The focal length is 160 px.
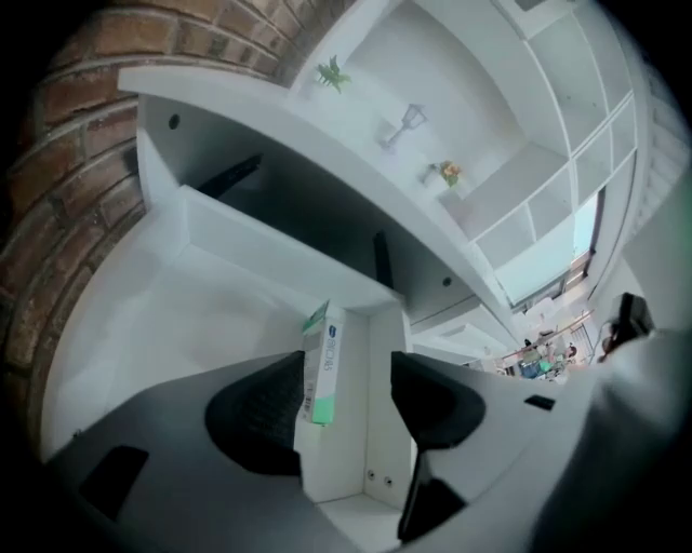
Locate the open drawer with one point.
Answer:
[162,314]

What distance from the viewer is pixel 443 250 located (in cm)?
11.4

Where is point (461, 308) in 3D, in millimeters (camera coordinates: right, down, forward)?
(152, 44, 193)

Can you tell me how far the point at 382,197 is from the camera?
8.8 centimetres

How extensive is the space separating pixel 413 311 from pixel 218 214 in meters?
0.301

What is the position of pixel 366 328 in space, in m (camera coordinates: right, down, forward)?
(0.033, 0.099, 0.295)

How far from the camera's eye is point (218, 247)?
179 millimetres

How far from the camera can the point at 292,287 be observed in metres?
0.238

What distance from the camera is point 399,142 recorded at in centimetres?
45.4

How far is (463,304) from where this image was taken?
0.191 metres

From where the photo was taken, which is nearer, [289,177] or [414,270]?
[414,270]

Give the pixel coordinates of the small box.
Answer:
(321,363)

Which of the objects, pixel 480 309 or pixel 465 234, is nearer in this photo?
pixel 480 309

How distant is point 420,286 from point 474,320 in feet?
0.335

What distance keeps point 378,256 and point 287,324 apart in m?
0.269

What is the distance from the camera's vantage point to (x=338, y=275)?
0.221 m

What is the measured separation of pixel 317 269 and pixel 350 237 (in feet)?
0.810

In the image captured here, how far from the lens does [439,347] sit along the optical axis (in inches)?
12.22

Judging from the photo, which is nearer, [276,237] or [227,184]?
[276,237]
